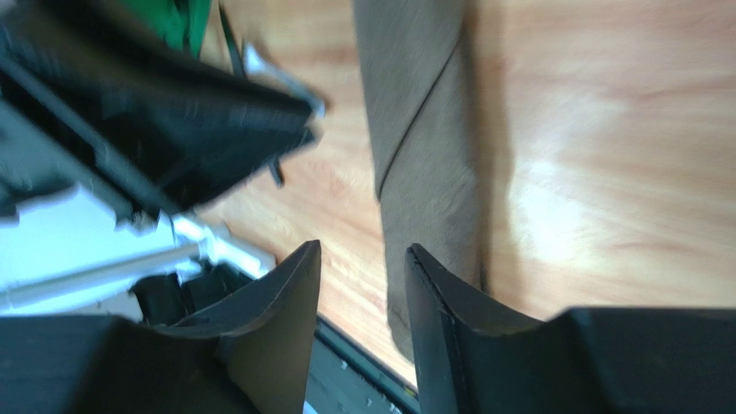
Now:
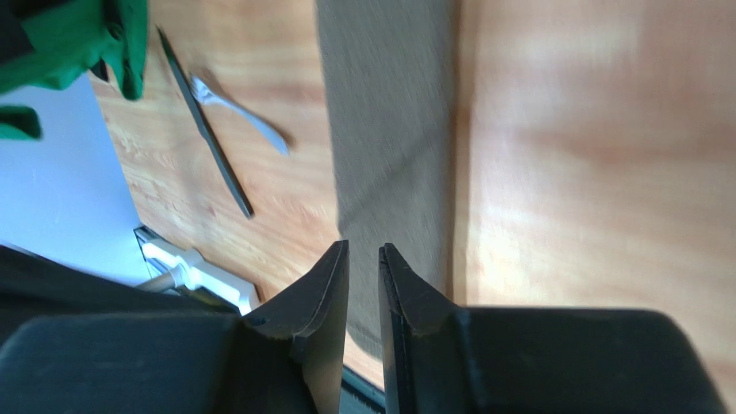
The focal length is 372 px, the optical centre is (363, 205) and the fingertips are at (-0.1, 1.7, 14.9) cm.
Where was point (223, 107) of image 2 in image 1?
[269, 76]
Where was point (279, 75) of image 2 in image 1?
[325, 40]
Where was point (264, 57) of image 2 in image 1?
[313, 24]
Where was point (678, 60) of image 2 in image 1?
out of view
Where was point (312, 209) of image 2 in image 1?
[342, 173]
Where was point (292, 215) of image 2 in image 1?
[322, 182]
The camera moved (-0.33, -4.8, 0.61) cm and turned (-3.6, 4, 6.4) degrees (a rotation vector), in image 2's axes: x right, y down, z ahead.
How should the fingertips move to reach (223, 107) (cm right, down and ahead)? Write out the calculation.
Match in image 1: (269, 76)
Lens distortion: small
Without the rotation = (269, 76) rotated by (3.6, -4, -6.4) degrees = (222, 59)
Disparity in y = 59 − 107 = -48 px
Pixels from centre = 59 − 205 = -146 px
Depth = (focal length × move down − pixels from centre × move ahead) / disparity = (372 × (-4.8) − (-146) × 0.61) / (-48) = (-1785.6 − (-89.06)) / (-48) = -1696.54 / (-48) = 35.3 cm
Right of the camera = (x − centre x) × depth / focal length = (223 − 363) × 35.3 / 372 = -13.3 cm
Down from the camera = (y − centre y) × depth / focal length = (107 − 205) × 35.3 / 372 = -9.3 cm
From the fingertips = (right, down, depth) − fingertips = (-13.3, -9.3, 35.3) − (-0.1, 1.7, 14.9) = (-13.2, -11.0, 20.4) cm
Would the fingertips close on that exact spot? no
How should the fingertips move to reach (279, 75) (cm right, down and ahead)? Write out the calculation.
Match in image 1: (325, 40)
Lens distortion: small
Without the rotation = (325, 40) rotated by (3.6, -4, -6.4) degrees = (277, 16)
Disparity in y = 16 − 75 = -59 px
Pixels from centre = 16 − 205 = -189 px
Depth = (focal length × move down − pixels from centre × move ahead) / disparity = (372 × (-4.8) − (-189) × 0.61) / (-59) = (-1785.6 − (-115.29)) / (-59) = -1670.31 / (-59) = 28.3 cm
Right of the camera = (x − centre x) × depth / focal length = (279 − 363) × 28.3 / 372 = -6.4 cm
Down from the camera = (y − centre y) × depth / focal length = (75 − 205) × 28.3 / 372 = -9.9 cm
From the fingertips = (right, down, depth) − fingertips = (-6.4, -9.9, 28.3) − (-0.1, 1.7, 14.9) = (-6.3, -11.6, 13.4) cm
Would the fingertips close on that exact spot? no
